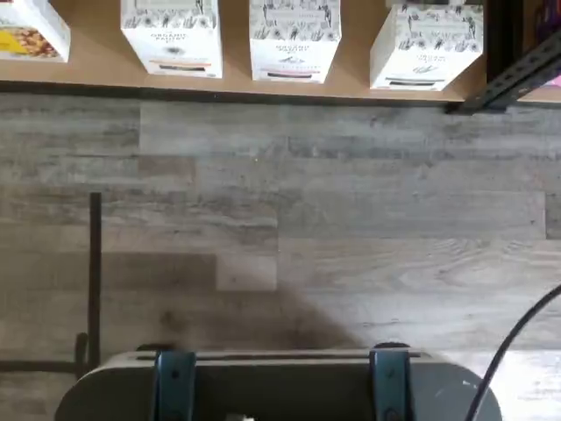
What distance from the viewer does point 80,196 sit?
92.2 cm

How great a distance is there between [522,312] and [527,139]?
312mm

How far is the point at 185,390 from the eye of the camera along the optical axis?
560 millimetres

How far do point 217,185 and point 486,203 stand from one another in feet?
1.588

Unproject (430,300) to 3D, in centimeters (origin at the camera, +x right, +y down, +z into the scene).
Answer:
(25.4, 14.3, 94.2)

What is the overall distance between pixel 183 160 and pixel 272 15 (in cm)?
33.1

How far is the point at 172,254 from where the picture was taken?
924mm

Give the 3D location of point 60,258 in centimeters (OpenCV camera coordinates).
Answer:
(-39.2, 6.5, 91.5)

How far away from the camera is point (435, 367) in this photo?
60.6cm

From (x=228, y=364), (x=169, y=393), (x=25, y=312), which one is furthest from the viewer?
(x=25, y=312)

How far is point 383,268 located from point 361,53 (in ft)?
1.219

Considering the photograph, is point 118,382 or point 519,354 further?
point 519,354

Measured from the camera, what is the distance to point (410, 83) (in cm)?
84.7

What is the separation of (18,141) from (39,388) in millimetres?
425

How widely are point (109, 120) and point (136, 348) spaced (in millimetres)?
399

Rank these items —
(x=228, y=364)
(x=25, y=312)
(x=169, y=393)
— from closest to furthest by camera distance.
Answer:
(x=169, y=393), (x=228, y=364), (x=25, y=312)

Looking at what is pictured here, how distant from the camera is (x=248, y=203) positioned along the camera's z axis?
0.936m

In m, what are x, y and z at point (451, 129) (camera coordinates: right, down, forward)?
(0.298, -0.165, 0.966)

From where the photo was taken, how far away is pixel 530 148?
97.0 centimetres

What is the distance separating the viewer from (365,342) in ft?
3.053

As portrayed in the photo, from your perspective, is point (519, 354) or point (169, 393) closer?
point (169, 393)

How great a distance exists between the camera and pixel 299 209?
94.0 cm

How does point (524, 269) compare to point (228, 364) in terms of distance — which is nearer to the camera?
point (228, 364)
